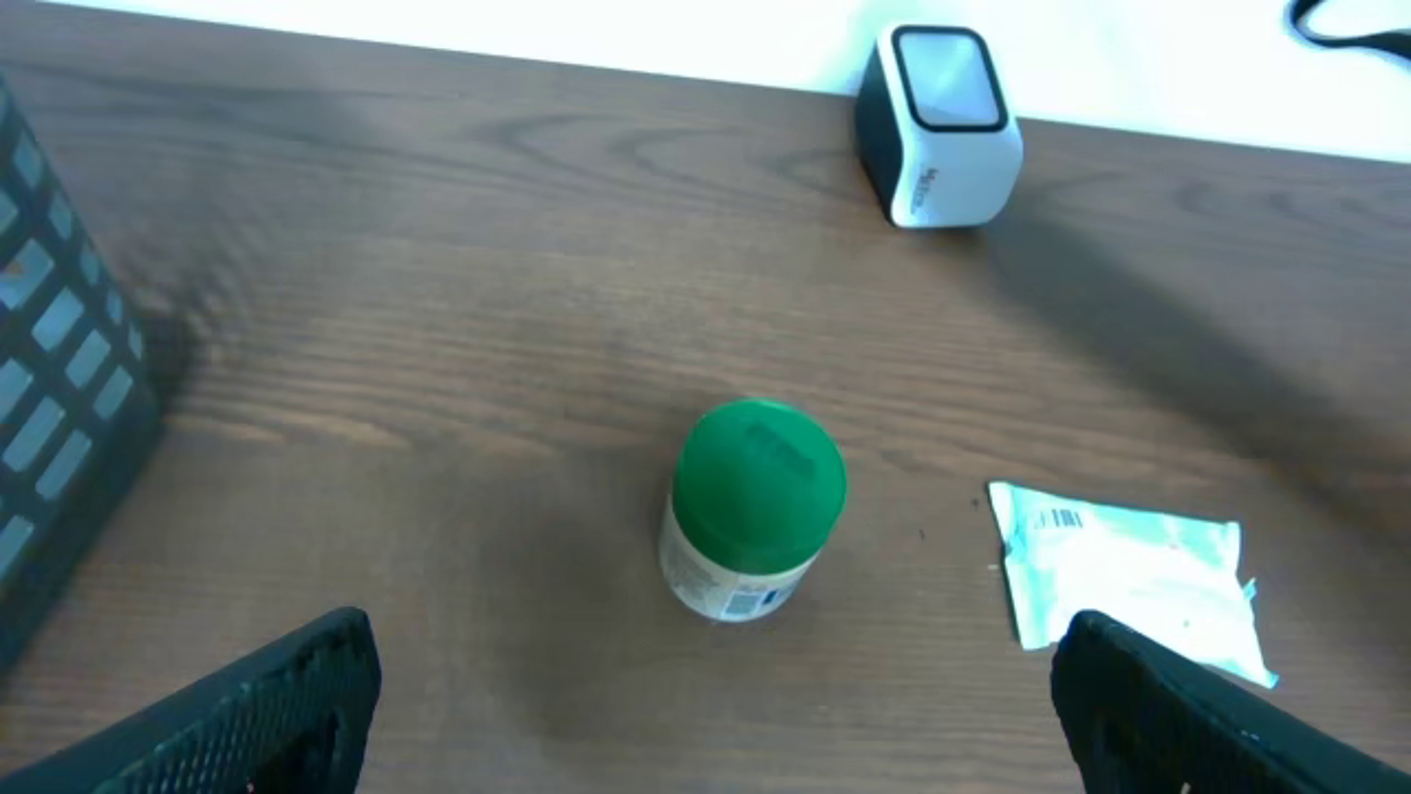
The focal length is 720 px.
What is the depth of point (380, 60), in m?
0.52
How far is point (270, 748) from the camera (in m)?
0.08
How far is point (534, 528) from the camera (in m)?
0.34
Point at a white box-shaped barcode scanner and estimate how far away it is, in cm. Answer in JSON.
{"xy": [938, 131], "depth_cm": 45.7}
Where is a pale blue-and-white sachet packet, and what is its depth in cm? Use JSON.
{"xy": [1129, 563], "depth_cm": 34.4}
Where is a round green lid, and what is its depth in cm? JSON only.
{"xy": [761, 473], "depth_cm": 27.1}
